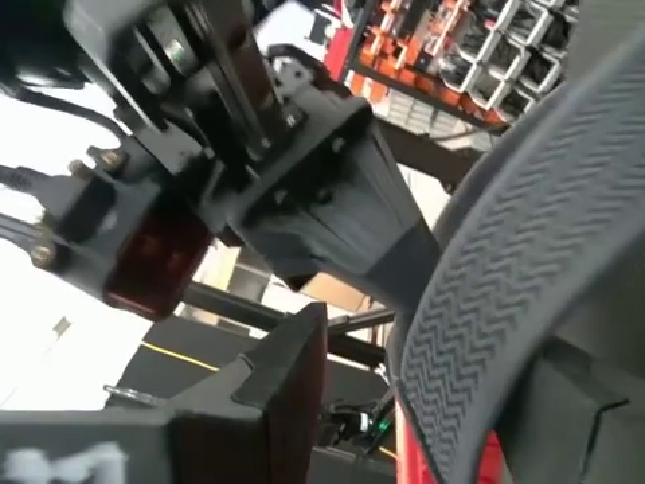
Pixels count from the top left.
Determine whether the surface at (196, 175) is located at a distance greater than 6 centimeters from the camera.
Yes.
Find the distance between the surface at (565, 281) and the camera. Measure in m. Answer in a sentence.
From the viewpoint of this photo, the surface at (565, 281) is 0.073 meters away.
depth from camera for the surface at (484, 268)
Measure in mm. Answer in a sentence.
The surface at (484, 268) appears at a camera distance of 82 millimeters.
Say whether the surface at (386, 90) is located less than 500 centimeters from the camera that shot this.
Yes.
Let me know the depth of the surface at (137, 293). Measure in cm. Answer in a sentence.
The surface at (137, 293) appears at a camera distance of 16.0 centimeters.
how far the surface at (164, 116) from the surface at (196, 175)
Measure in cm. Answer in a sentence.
The segment joining the surface at (164, 116) and the surface at (196, 175) has a length of 2.8 centimeters.
